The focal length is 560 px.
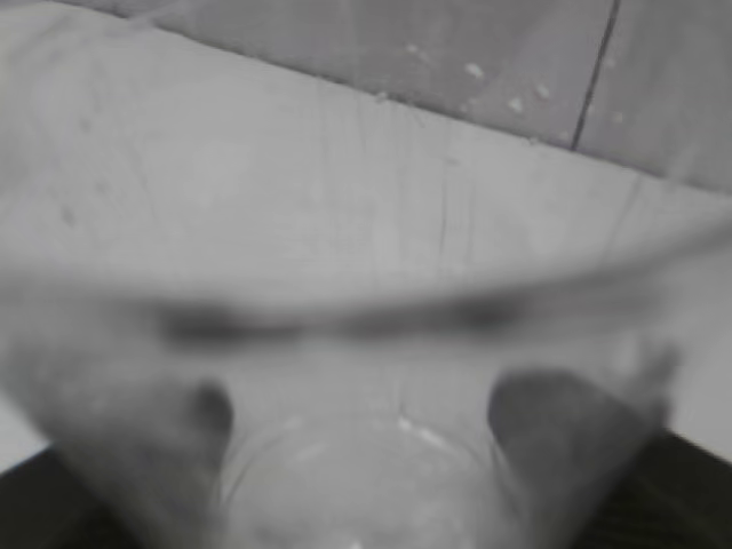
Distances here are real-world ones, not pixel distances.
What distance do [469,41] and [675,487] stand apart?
0.964 ft

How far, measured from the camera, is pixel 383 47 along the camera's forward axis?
0.349m

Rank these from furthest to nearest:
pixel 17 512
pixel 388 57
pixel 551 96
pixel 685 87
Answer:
pixel 388 57 > pixel 551 96 > pixel 685 87 > pixel 17 512

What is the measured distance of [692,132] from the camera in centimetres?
28.1

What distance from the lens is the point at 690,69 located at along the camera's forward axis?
0.270 m

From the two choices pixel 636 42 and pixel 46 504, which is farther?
pixel 636 42

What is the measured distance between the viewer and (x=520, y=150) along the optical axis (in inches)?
12.46

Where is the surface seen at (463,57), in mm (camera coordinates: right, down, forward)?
(55, -113, 325)

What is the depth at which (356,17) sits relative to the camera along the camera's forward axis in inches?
13.78

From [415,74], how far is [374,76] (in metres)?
0.029

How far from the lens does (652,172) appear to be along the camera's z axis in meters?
0.299

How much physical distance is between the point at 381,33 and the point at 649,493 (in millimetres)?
326

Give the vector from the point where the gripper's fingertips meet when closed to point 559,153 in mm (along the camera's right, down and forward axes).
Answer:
(108, -81, 192)

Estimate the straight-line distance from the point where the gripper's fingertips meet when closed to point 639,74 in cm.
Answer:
23.9

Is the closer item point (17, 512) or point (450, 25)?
point (17, 512)

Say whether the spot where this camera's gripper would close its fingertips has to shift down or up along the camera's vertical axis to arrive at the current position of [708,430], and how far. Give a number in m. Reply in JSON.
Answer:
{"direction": "down", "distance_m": 0.029}

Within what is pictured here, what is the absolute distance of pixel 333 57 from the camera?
37.2 centimetres

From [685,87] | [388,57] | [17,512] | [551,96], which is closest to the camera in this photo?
[17,512]

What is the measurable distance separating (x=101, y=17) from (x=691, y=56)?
438 millimetres

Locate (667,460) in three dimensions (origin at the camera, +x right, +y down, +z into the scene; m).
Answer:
(0.038, 0.026, 0.072)

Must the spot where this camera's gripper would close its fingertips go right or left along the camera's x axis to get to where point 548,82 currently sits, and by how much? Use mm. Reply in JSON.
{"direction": "right", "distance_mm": 99}

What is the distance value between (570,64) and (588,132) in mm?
38

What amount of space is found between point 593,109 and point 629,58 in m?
0.030

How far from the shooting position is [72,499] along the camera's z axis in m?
0.064

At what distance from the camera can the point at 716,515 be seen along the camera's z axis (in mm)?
58

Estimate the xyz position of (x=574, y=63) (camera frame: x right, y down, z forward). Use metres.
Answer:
(0.107, -0.099, 0.294)

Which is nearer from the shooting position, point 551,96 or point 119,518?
point 119,518
